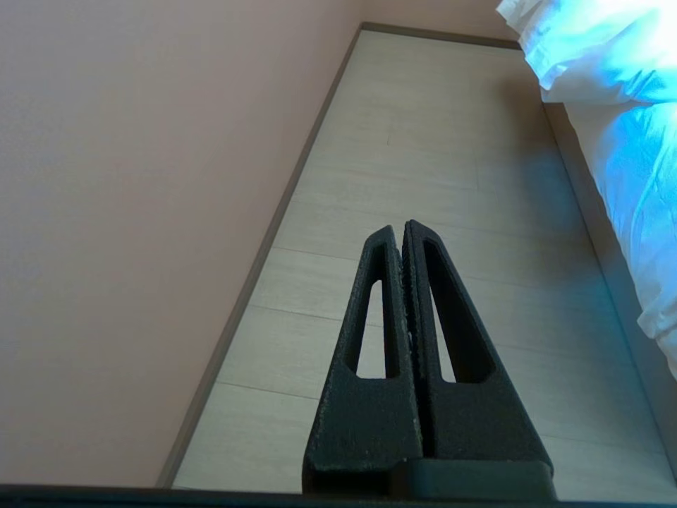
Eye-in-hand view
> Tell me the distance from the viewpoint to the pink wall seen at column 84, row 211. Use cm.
45.3
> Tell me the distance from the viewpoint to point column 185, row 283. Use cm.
71.1
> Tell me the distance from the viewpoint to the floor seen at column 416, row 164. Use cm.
147.3
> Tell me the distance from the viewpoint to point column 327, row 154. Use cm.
148.1
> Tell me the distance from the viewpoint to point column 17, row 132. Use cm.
36.1
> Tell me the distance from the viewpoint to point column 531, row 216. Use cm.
130.3
